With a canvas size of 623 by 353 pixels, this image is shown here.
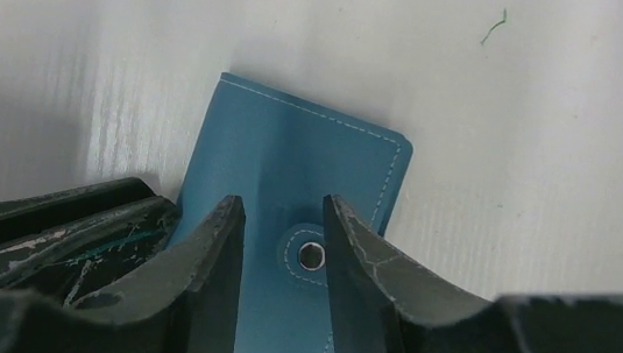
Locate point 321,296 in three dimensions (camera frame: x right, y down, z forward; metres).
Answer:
(0.003, 0.043, 0.184)

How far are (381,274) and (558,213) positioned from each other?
15.6cm

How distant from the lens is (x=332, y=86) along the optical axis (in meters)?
0.196

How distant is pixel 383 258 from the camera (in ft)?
0.318

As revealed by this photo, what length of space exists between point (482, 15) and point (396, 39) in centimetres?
3.7

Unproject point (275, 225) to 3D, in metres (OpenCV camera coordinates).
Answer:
(-0.013, 0.017, 0.181)

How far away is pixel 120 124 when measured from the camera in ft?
0.613

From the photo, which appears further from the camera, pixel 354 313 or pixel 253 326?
pixel 253 326

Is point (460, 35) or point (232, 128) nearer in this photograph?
point (232, 128)

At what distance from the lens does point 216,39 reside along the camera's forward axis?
18.8 centimetres

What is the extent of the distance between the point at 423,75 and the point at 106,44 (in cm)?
12.3

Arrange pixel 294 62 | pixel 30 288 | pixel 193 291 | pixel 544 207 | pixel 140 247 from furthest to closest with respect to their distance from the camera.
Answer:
1. pixel 544 207
2. pixel 294 62
3. pixel 140 247
4. pixel 30 288
5. pixel 193 291

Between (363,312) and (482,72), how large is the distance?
0.151 metres

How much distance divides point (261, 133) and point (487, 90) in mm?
94

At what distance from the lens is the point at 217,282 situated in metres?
0.097

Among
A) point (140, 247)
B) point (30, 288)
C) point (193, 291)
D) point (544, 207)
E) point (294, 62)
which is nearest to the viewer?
point (193, 291)

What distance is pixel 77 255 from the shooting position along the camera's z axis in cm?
14.5

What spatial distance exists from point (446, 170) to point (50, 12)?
0.164 metres

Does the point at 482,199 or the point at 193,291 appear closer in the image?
the point at 193,291

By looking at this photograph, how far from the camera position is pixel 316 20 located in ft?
0.630

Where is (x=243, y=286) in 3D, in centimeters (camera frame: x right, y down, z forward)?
(-2.4, 3.9, 18.0)

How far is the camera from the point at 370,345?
74mm

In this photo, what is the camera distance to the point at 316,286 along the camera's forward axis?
182mm
